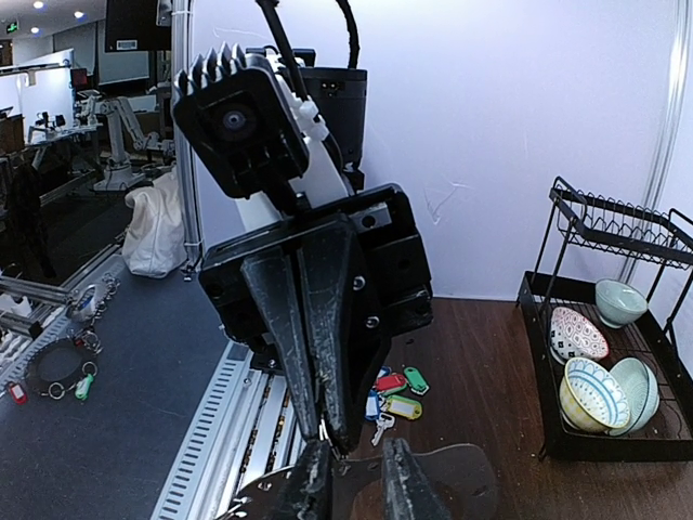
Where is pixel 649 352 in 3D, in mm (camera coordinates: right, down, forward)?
(563, 181, 520)

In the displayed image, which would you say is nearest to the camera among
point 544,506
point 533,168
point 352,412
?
point 352,412

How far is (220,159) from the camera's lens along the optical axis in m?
0.118

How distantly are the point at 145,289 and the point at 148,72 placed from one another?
4.991m

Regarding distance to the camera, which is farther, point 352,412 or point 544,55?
point 544,55

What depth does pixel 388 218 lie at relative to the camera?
0.157 metres

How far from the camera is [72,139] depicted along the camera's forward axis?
3.143m

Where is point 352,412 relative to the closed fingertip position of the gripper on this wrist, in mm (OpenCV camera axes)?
(-1, -7, 13)

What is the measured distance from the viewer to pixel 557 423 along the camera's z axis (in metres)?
0.358

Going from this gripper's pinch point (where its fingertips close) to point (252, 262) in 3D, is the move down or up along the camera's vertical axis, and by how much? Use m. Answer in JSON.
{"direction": "up", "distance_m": 0.052}

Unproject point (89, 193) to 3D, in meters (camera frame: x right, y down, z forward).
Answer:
(-2.944, -0.710, 3.371)

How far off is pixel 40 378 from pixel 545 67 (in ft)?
3.346

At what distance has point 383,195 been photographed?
0.155 metres

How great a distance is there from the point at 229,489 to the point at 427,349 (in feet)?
1.204

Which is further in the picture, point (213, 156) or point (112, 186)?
point (112, 186)

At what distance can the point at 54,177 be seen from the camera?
289.5 cm

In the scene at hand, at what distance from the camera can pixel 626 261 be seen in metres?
0.725

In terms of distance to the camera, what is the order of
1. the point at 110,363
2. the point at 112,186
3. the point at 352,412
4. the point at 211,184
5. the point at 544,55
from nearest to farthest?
the point at 352,412 → the point at 110,363 → the point at 544,55 → the point at 211,184 → the point at 112,186

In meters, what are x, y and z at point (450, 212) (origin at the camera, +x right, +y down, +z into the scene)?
(0.199, -0.087, 0.712)

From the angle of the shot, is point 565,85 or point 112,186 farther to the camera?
point 112,186

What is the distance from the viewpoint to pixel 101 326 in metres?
0.545

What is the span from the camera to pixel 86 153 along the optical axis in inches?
133.60

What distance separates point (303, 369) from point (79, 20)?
6075 millimetres

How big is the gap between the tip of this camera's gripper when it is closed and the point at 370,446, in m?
0.362

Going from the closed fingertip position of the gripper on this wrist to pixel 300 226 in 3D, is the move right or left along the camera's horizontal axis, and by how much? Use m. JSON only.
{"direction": "left", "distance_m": 0.023}

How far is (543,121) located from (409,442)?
60.8cm

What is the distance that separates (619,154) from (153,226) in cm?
98.3
